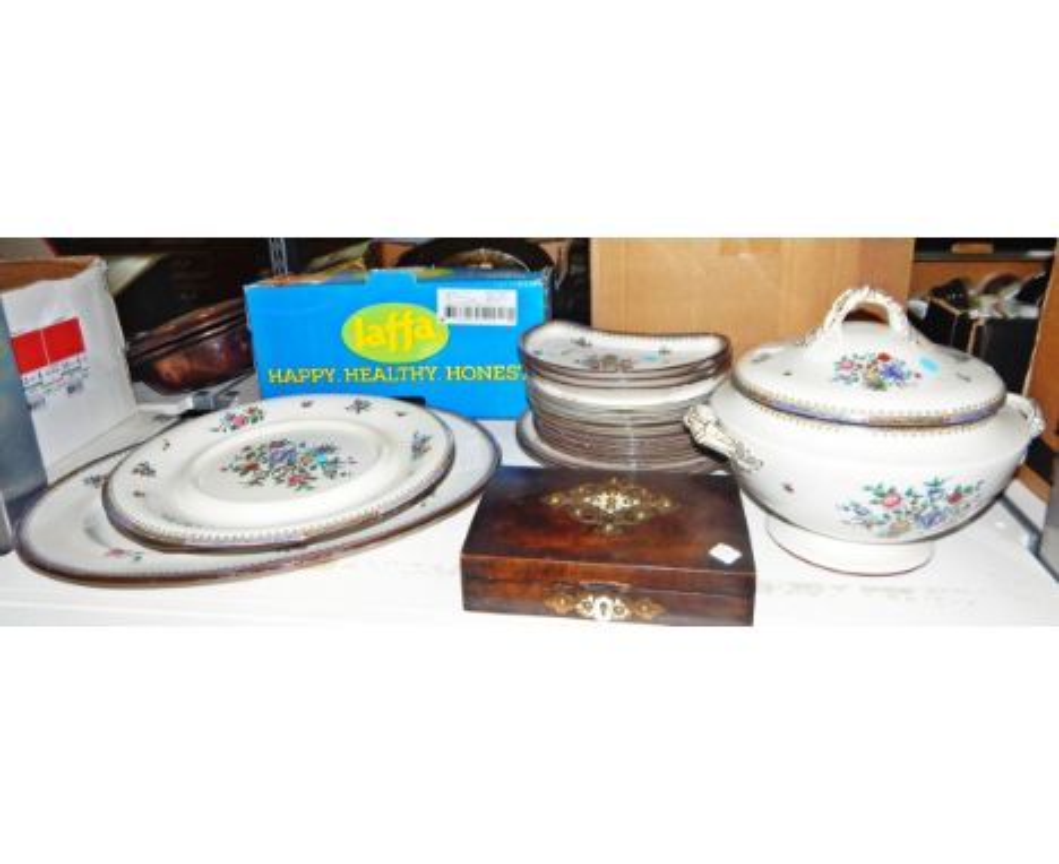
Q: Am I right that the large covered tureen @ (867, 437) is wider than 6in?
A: Yep.
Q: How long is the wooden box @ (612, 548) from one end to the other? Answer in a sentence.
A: My estimate is 10.1in.
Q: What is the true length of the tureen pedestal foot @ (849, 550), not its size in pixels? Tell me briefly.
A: Best guess, 5.7in.
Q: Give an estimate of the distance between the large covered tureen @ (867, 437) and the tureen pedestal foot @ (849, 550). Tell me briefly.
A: Best guess: 5.4in.
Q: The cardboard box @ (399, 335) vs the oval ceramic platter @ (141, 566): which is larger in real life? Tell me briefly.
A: The oval ceramic platter, in real size.
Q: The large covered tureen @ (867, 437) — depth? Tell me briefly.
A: Approximately 39.2in.
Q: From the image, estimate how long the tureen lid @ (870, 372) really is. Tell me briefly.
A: Somewhere around 9.1in.
